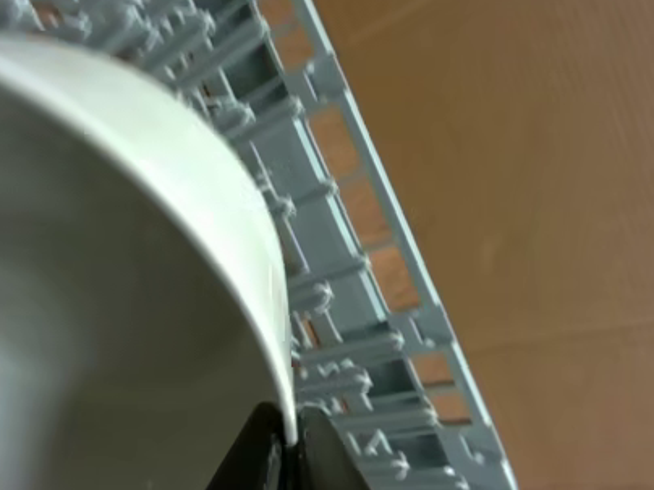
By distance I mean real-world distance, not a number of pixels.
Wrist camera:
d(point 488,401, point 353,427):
0.29m.
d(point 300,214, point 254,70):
0.11m.
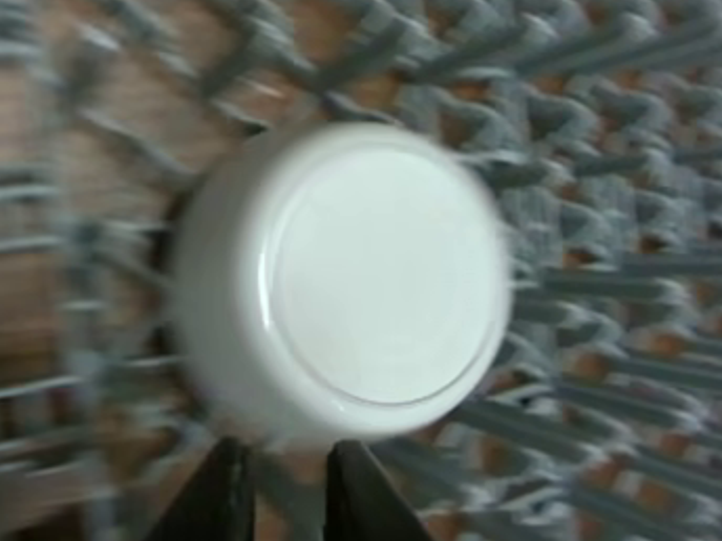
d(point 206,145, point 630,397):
0.25m.
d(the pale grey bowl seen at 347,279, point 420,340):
0.03m.
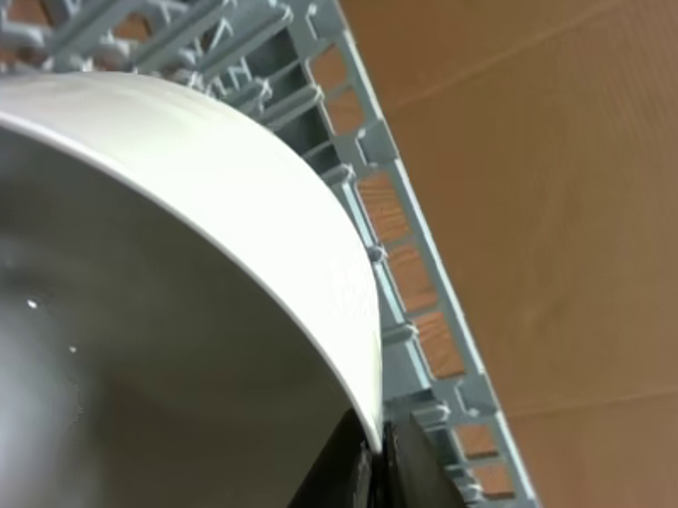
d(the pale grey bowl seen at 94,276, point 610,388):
0.52m.
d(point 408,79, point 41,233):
0.50m.
